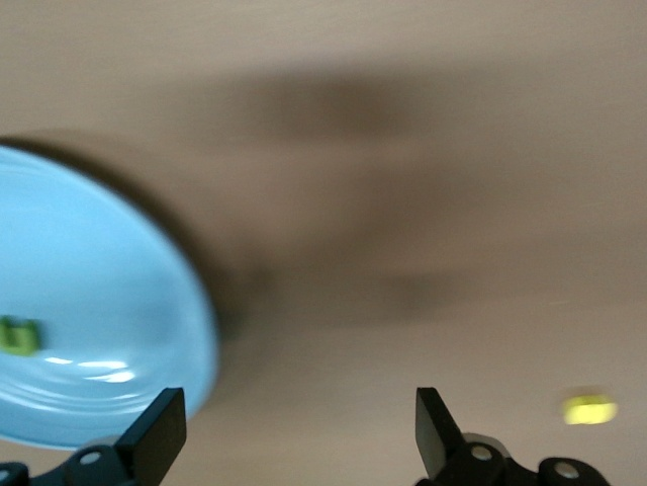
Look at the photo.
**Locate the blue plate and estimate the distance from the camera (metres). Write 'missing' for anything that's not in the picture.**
x=91, y=303, 0.219 m

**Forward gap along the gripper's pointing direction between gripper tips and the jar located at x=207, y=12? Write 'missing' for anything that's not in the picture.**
missing

